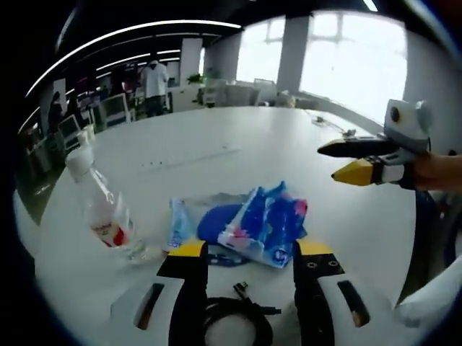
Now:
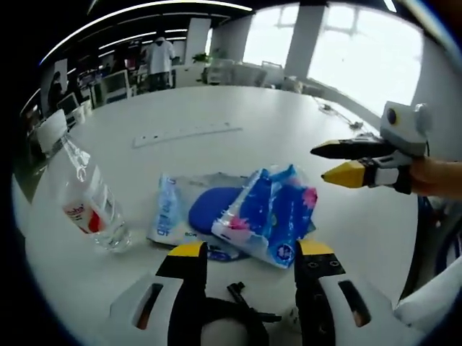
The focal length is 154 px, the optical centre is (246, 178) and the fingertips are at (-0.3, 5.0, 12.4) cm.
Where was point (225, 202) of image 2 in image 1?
[228, 217]
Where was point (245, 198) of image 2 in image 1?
[245, 213]
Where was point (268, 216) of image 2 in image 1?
[263, 226]
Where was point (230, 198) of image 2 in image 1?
[232, 213]
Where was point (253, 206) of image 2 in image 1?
[251, 218]
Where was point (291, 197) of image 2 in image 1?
[284, 209]
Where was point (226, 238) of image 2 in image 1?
[230, 246]
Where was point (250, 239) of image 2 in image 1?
[250, 246]
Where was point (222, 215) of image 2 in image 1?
[226, 228]
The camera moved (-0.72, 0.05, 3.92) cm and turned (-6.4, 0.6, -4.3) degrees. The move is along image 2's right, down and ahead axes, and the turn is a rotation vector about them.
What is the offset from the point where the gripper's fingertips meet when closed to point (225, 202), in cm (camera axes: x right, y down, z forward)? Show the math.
Match in image 1: (228, 217)
Lens distortion: small
Corrected for the turn = (228, 217) rotated by (6.4, -0.6, 4.3) degrees = (225, 198)
Disparity in y = 198 − 202 = -4 px, too small to triangulate
Estimated depth ≈ 21.0 cm
Right of the camera = (x − centre x) × depth ÷ focal length = (225 − 246) × 21.0 ÷ 154 = -2.9 cm
Down from the camera = (y − centre y) × depth ÷ focal length = (202 − 178) × 21.0 ÷ 154 = 3.3 cm
Offset = (right, down, depth) − fingertips = (-2.9, 3.3, 21.0) − (-0.3, 5.0, 12.4) = (-2.6, -1.7, 8.6) cm
Would closing now pinch that exact spot? no
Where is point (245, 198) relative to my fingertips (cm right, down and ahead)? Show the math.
Match in image 1: (245, 213)
Lens distortion: small
Corrected for the turn = (245, 213) rotated by (6.4, -0.6, 4.3) degrees = (241, 195)
Disparity in x = 241 − 245 = -4 px, too small to triangulate
Estimated depth ≈ 21.3 cm
Right of the camera = (x − centre x) × depth ÷ focal length = (245 − 246) × 21.3 ÷ 154 = -0.1 cm
Down from the camera = (y − centre y) × depth ÷ focal length = (198 − 178) × 21.3 ÷ 154 = 2.8 cm
Offset = (right, down, depth) − fingertips = (-0.1, 2.8, 21.3) − (-0.3, 5.0, 12.4) = (0.2, -2.2, 8.9) cm
Would closing now pinch that exact spot? no
